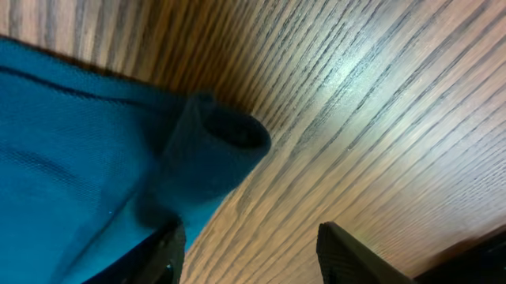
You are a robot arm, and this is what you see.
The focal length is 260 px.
Is the separation between the blue fabric @ 127,156 and the tool tip below 0.1 m? Return JSON. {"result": true}
